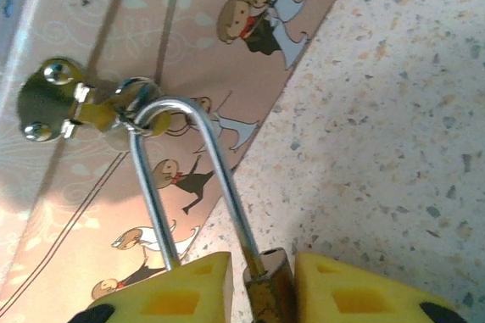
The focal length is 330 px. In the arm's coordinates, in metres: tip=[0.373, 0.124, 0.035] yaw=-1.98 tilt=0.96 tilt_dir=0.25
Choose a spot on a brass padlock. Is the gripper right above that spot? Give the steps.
Brass padlock: at (273, 303)
Where the gripper would land: (263, 269)
Gap right in the image ≈ 0.006 m
Gap up in the image ≈ -0.007 m
Image right, in the arm's axes = (cos(yaw), sin(yaw)) = (cos(-1.98), sin(-1.98)) = (-0.398, -0.917)
Image up, in the arm's axes = (-sin(yaw), cos(yaw)) = (0.917, -0.398)
Move = gap right × image right + gap up × image up = 0.006 × (-0.398, -0.917) + (-0.007) × (0.917, -0.398) = (-0.009, -0.003) m
Target = tip + move = (0.373, 0.124) + (-0.009, -0.003) = (0.364, 0.121) m
Length of the move = √((-0.009)² + (-0.003)²) = 0.009 m
Lined up (within 0.02 m)? 0.009 < 0.02, so yes
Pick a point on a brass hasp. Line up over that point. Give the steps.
Brass hasp: at (63, 100)
Where the gripper would land: (263, 269)
Gap right in the image ≈ -0.023 m
Gap up in the image ≈ 0.042 m
Image right, in the arm's axes = (cos(yaw), sin(yaw)) = (cos(-1.98), sin(-1.98)) = (-0.398, -0.917)
Image up, in the arm's axes = (-sin(yaw), cos(yaw)) = (0.917, -0.398)
Move = gap right × image right + gap up × image up = -0.023 × (-0.398, -0.917) + 0.042 × (0.917, -0.398) = (0.048, 0.004) m
Target = tip + move = (0.373, 0.124) + (0.048, 0.004) = (0.421, 0.128) m
Length of the move = √(0.048² + 0.004²) = 0.048 m
Lined up to begin with (within 0.02 m)? 0.048 ≥ 0.02, so no
